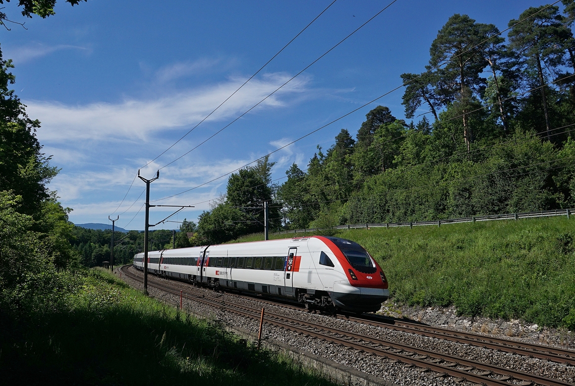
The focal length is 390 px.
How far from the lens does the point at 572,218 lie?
69.7ft

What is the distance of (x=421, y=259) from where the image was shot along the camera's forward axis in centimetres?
2152

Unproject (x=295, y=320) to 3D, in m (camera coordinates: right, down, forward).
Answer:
(0.29, 4.50, 13.76)

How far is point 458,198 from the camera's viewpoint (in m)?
32.2

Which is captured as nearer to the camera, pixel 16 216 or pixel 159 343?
pixel 159 343

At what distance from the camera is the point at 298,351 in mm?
10361

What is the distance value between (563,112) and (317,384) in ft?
159

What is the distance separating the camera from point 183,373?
271 inches

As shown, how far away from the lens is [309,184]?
7300 cm

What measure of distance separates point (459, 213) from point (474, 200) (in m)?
1.71

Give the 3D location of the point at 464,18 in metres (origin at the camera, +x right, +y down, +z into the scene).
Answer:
(20.24, -19.94, 44.25)

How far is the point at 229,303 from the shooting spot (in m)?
19.1

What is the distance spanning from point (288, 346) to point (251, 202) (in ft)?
196

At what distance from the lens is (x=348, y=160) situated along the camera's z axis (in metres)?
72.6

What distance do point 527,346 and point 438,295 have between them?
789 centimetres

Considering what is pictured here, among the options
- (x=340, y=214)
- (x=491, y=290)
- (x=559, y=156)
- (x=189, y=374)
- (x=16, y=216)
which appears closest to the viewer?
(x=189, y=374)

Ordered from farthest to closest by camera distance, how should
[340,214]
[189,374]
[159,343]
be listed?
[340,214] → [159,343] → [189,374]

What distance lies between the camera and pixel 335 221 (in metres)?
40.0

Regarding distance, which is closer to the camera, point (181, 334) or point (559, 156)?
point (181, 334)

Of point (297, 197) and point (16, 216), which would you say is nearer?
point (16, 216)

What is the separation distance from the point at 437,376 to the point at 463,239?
1656 cm

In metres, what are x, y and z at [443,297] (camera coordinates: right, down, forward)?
(7.03, 4.69, 17.55)

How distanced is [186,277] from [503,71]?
43.3 m
